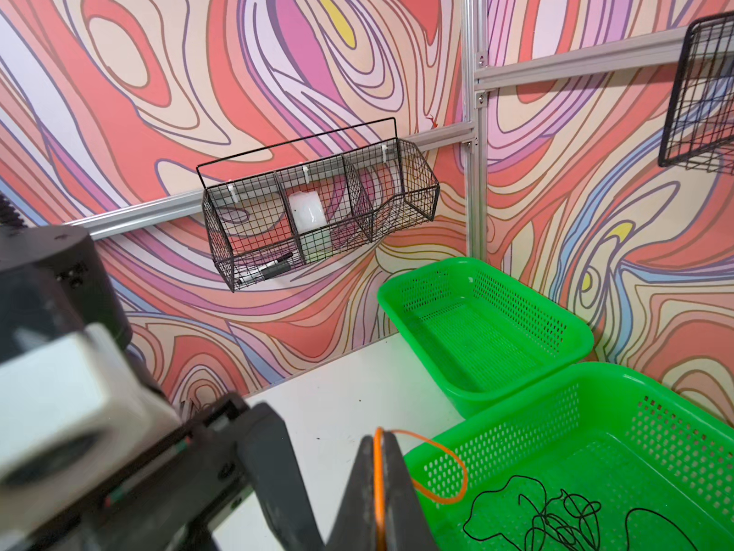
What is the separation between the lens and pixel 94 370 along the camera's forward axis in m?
0.07

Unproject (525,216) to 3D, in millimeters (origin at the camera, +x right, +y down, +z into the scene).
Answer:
(326, -112, 623)

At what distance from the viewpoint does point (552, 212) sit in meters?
0.56

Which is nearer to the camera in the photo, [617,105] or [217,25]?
[617,105]

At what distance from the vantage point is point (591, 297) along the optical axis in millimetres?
532

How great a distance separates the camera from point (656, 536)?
334 millimetres

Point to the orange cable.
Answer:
(379, 481)

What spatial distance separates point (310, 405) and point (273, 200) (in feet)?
1.20

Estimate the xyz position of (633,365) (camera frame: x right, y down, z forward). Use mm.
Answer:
(434, 138, 491)

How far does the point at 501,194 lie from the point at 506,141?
0.342 ft

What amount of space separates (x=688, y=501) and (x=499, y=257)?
47.9cm

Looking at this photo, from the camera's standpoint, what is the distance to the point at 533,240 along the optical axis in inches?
24.42

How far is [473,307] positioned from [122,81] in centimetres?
75.1

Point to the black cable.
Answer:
(564,522)

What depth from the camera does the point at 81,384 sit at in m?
0.07

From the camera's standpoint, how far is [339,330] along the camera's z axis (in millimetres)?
739

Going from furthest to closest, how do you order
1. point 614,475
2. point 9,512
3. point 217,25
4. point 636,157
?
point 217,25 → point 636,157 → point 614,475 → point 9,512

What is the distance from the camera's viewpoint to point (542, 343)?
573mm

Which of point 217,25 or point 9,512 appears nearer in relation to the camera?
point 9,512
